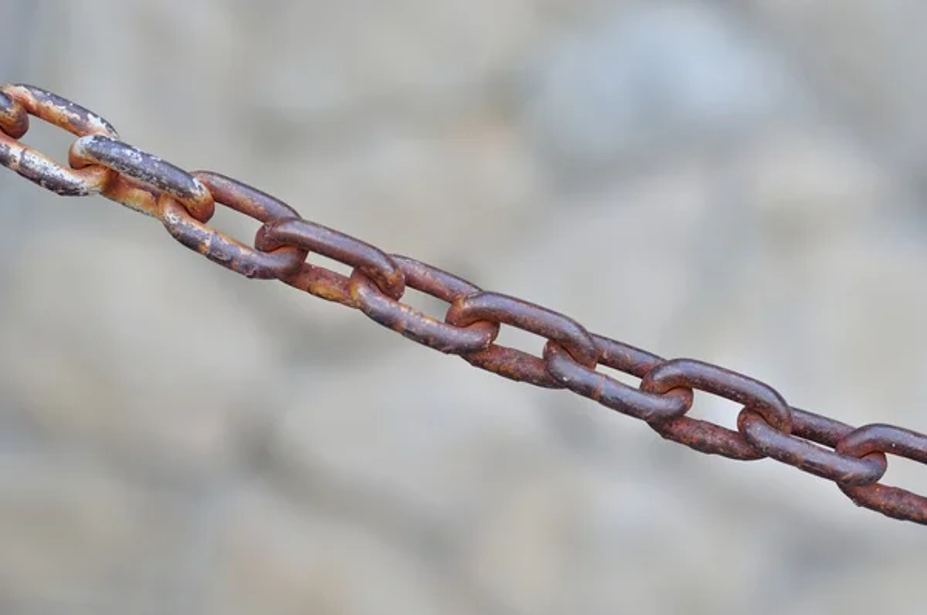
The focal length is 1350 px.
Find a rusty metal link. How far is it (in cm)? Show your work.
Pixel: (527, 323)
Opposite edges: (448, 311), (597, 362)
Apparent size = √((597 − 448)² + (362 − 311)²) = 157 px
Actual size ≈ 4.1 cm
Depth = focal length × actual size ÷ apparent size = 1350 × 4.1 ÷ 157 = 35.3 cm
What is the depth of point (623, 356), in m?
0.36
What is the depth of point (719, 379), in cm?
35.4
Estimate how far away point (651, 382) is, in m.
0.36
